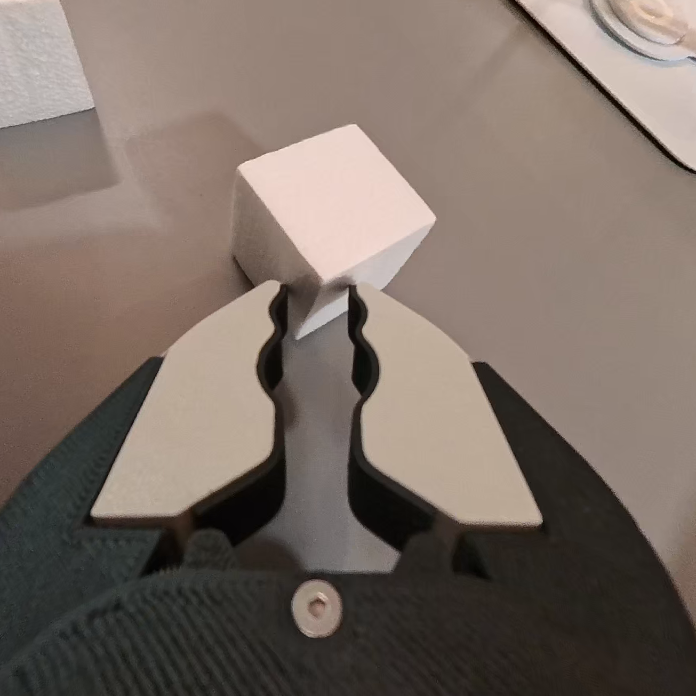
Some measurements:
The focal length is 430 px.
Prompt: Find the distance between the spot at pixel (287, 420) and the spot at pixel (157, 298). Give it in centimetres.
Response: roughly 6.8 centimetres

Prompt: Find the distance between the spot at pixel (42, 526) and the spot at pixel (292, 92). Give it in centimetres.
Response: roughly 20.9 centimetres

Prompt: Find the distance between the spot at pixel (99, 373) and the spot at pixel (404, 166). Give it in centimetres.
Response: roughly 16.6 centimetres

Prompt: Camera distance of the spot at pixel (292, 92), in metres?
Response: roughly 0.203 metres

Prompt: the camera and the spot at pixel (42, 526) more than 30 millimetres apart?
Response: yes

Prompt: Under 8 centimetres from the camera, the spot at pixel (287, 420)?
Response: no

